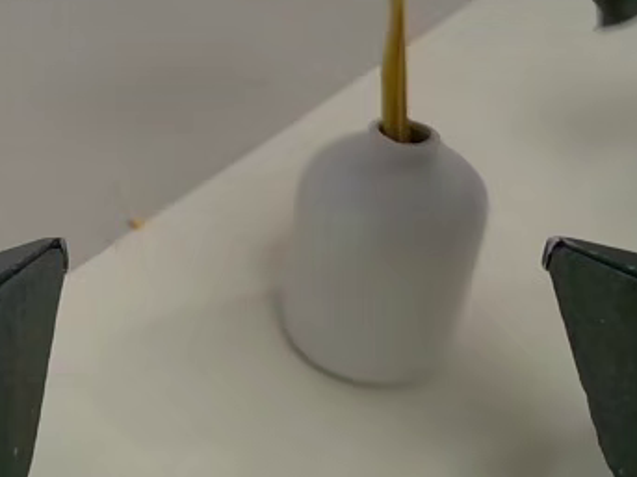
Q: Find the distance between point [331, 342] and the camera.
(A) 0.271 metres
(B) 0.147 metres
A: A
Q: Given point [242, 175] and point [43, 247], return the one closer to the camera.
(A) point [242, 175]
(B) point [43, 247]
A: B
Q: Tell me how far into the scene point [210, 472] sits, measured from the camera.
(A) 0.250 metres
(B) 0.126 metres
A: A
Q: How far apart, point to point, are point [8, 431] and point [210, 472]?
(A) 0.477 metres
(B) 0.184 metres
(C) 0.296 metres
(D) 0.768 metres
A: B
Q: I want to know how far point [331, 342] is from point [43, 247].
(A) 0.298 metres
(B) 0.187 metres
A: B
Q: Estimate how far point [574, 333] lies from point [242, 175] in the physical scene.
(A) 0.158 metres
(B) 0.309 metres
A: B
Q: How far from the camera would you say point [574, 333] is?
(A) 0.181 metres
(B) 0.032 metres
(C) 0.057 metres
(D) 0.102 metres
A: D
Q: Which is closest to the camera between point [8, 431] and point [342, 164]?
(A) point [342, 164]
(B) point [8, 431]
A: B
